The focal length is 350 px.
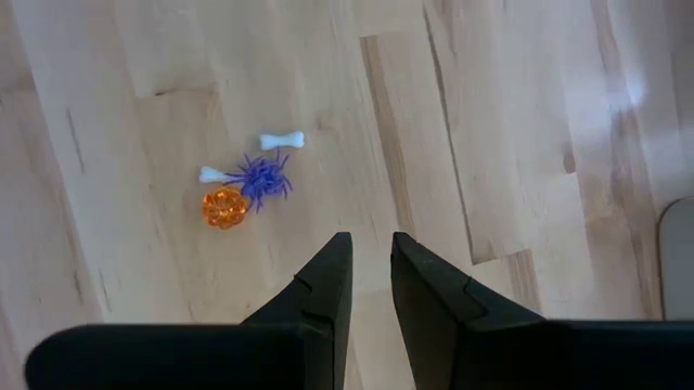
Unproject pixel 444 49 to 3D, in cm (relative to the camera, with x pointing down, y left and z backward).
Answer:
(-8.9, -6.3, -21.8)

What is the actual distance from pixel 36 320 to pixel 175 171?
0.108 metres

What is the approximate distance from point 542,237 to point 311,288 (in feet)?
0.720

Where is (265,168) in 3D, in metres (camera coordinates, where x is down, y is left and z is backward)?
(-0.014, 0.045, -0.200)

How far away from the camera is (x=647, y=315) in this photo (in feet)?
0.832

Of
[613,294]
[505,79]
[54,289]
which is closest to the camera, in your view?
[54,289]

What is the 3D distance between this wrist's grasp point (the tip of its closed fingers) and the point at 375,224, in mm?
108

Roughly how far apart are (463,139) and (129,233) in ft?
0.673

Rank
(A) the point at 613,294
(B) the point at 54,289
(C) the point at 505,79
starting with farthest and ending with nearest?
1. (A) the point at 613,294
2. (C) the point at 505,79
3. (B) the point at 54,289

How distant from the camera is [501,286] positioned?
233mm

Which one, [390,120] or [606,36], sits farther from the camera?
[606,36]

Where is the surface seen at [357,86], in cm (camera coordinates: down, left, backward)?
(-6.4, -0.8, -21.0)

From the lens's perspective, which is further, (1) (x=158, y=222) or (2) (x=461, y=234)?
(2) (x=461, y=234)

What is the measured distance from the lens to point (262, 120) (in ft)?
0.664

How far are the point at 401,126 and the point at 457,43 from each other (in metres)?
0.064

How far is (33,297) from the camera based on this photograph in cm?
18.7

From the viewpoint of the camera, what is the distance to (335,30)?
0.678 feet

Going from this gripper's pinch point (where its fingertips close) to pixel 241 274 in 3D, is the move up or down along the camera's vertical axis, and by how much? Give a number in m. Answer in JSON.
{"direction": "down", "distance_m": 0.030}

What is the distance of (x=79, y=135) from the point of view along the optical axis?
187mm

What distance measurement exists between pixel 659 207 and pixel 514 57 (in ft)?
0.508

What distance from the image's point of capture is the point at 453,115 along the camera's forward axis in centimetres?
22.2

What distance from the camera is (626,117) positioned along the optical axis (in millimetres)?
242

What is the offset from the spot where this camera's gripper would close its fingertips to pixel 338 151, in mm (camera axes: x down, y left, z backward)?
(-43, 13, -101)

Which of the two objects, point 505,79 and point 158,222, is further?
point 505,79

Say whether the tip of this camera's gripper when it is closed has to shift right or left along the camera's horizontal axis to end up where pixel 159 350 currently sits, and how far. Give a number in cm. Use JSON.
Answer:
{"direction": "left", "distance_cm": 2.9}

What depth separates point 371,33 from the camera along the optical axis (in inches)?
8.28

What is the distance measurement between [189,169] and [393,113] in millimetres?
123
